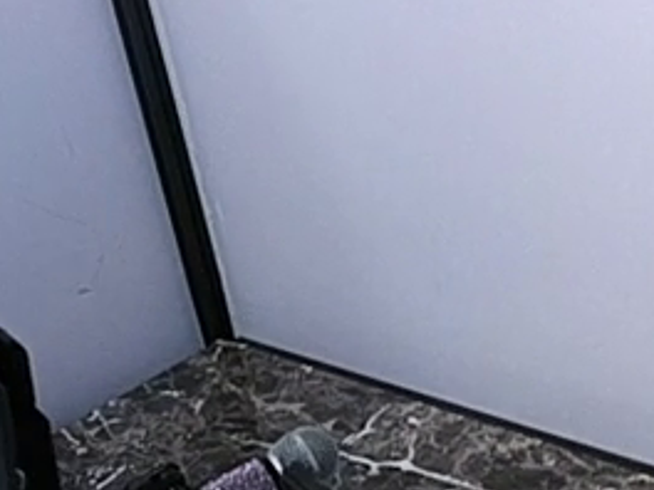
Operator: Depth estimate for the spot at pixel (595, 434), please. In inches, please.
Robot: 27.4
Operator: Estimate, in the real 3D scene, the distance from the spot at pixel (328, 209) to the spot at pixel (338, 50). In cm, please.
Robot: 16.5
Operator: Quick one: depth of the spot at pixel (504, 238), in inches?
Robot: 27.6
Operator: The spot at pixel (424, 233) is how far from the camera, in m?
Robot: 0.760
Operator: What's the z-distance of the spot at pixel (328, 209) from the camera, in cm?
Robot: 84.1
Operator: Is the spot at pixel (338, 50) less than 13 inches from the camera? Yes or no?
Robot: no
